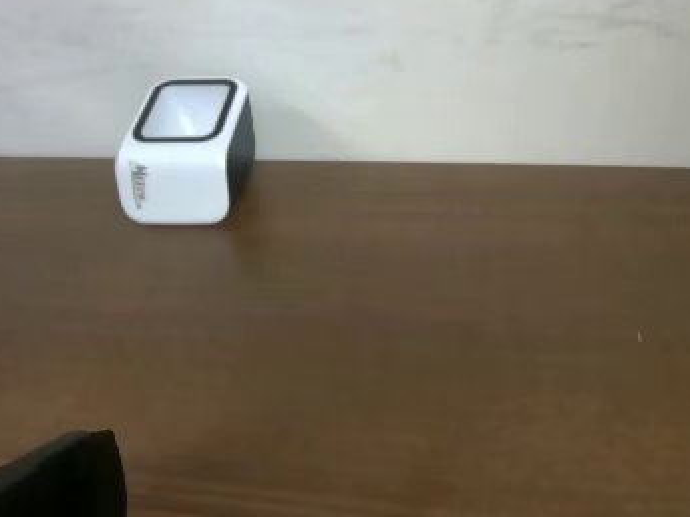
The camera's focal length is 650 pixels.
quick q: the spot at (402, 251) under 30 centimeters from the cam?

Nope.

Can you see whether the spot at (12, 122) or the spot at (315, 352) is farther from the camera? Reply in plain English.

I think the spot at (12, 122).

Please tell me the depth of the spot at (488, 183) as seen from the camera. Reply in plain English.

The spot at (488, 183) sits about 57.4 centimeters away.

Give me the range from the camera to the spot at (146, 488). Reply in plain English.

Maybe 31.9 centimeters.

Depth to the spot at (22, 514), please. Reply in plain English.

Somewhere near 8.1 centimeters.

